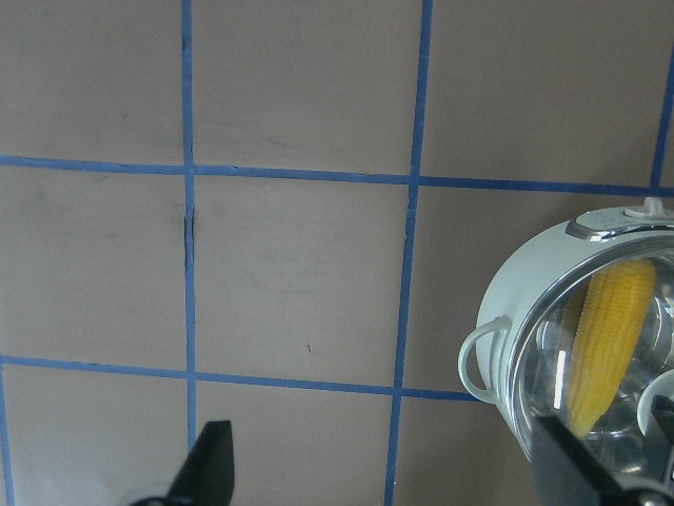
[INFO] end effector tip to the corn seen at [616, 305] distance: 34.8 cm.
